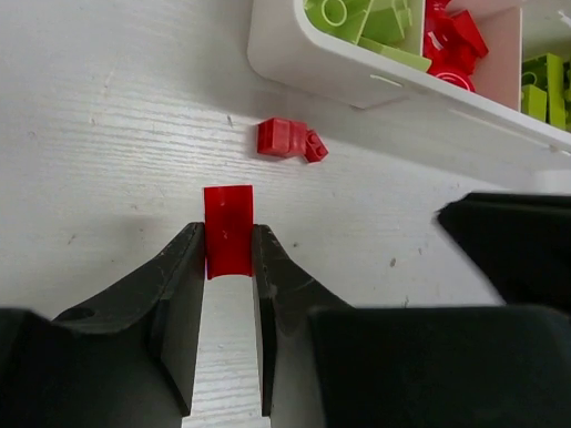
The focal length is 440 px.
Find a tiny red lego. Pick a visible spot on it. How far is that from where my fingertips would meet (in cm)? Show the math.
Where the fingertips would meet: at (234, 233), depth ≈ 14.9 cm
Tiny red lego: at (279, 135), depth ≈ 21.2 cm
Forward = object depth - fingertip depth = 21.2 - 14.9 = 6.3 cm
Right of the fingertips ≈ 1.9 cm
Down from the fingertips ≈ -4.1 cm
Total distance = √(forward² + right² + down²) = √(6.3² + 1.9² + (-4.1)²) = 7.8 cm
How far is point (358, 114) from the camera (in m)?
0.256
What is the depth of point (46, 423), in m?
0.038
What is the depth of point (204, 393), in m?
0.200
